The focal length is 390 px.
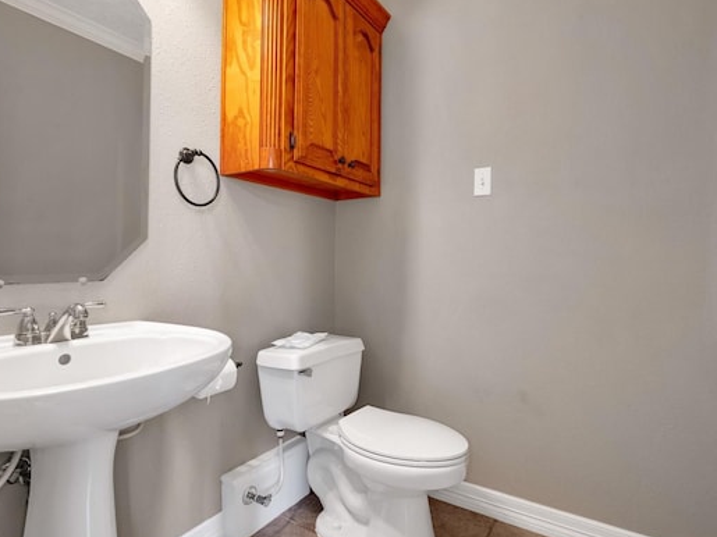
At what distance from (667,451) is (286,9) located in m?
1.96

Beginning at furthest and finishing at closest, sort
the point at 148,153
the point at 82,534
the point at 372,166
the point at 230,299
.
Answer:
the point at 372,166 → the point at 230,299 → the point at 148,153 → the point at 82,534

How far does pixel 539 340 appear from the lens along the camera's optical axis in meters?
1.49

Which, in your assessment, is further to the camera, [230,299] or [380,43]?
[380,43]

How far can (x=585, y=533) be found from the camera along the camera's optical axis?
4.59 ft

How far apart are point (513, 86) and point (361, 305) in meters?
1.16

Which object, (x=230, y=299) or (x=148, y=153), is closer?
(x=148, y=153)

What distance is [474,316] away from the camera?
162cm

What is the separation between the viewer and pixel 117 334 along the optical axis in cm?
102

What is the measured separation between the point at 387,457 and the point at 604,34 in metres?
1.64

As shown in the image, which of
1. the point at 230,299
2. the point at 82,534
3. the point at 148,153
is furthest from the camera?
the point at 230,299

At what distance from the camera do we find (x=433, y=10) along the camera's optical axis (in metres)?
1.72

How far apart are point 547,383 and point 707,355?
1.62 feet

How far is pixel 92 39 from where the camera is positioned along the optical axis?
1091 mm

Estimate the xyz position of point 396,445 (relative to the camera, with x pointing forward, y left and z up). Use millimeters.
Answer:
(1223, -119, -562)

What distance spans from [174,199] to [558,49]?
4.93ft

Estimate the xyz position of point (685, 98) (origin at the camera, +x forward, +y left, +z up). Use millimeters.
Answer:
(1270, -1082, 564)

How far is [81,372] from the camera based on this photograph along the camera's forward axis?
926 mm

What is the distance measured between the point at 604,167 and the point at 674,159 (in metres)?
0.20

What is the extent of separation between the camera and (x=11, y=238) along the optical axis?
3.11 feet

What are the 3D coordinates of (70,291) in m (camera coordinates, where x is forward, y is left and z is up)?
(1.04, 0.77, -0.06)

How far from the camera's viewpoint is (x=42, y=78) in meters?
1.00

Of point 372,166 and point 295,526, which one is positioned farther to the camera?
point 372,166
